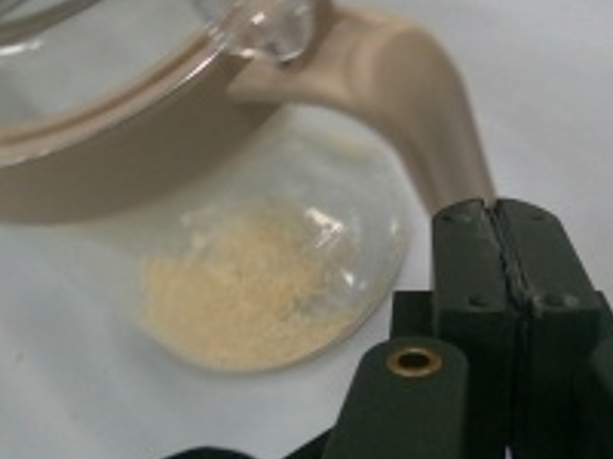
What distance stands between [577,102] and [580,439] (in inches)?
5.49

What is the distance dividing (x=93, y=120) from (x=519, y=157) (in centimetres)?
12.1

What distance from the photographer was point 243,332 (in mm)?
182

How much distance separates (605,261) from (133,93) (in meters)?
0.12

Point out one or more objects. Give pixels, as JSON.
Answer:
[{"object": "tan handle", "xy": [415, 105]}]

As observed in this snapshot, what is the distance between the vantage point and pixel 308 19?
9.2 centimetres

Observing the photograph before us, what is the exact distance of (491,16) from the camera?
0.704 ft

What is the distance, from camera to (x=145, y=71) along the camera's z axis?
103 mm

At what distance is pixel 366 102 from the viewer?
9.3 centimetres

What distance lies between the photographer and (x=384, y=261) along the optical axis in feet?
0.59

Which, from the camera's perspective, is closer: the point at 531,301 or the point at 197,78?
the point at 531,301

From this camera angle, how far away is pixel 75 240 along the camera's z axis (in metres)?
0.22

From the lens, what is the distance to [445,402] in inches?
2.42

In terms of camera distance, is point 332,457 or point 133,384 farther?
point 133,384

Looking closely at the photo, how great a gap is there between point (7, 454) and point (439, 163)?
0.512 ft

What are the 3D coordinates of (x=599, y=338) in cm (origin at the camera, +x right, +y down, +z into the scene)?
(3.2, 1.2, 7.0)

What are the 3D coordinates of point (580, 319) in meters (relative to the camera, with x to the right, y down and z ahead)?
(0.030, 0.010, 0.069)

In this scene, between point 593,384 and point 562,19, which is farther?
point 562,19
